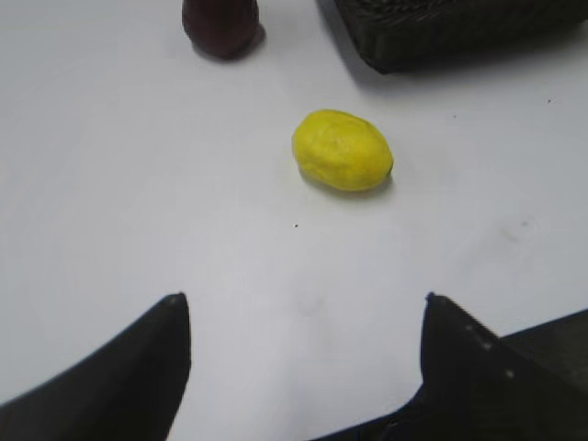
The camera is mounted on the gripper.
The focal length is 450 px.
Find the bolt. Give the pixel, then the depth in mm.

not in view

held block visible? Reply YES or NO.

NO

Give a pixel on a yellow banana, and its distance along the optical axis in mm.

not visible

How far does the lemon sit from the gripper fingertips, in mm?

164 millimeters

